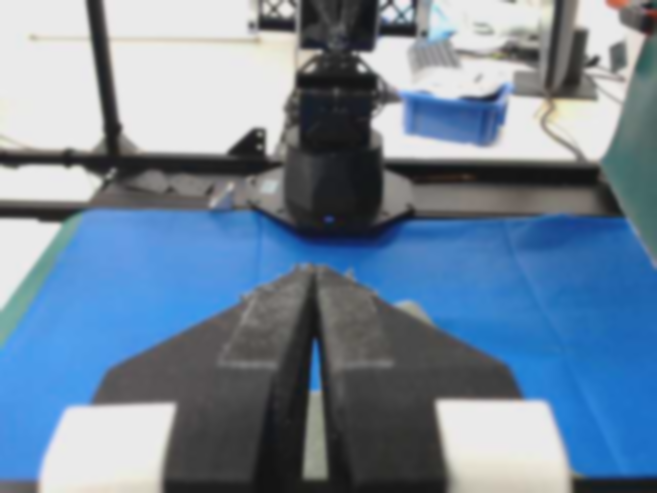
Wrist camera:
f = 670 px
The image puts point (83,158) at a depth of 86.8 cm.
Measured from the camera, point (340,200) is 70.5 cm away.
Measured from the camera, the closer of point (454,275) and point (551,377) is point (551,377).
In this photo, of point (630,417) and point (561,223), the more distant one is point (561,223).
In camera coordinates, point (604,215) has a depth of 78.4 cm.
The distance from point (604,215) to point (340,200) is 32.2 cm.
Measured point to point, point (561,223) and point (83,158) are 59.7 cm apart.
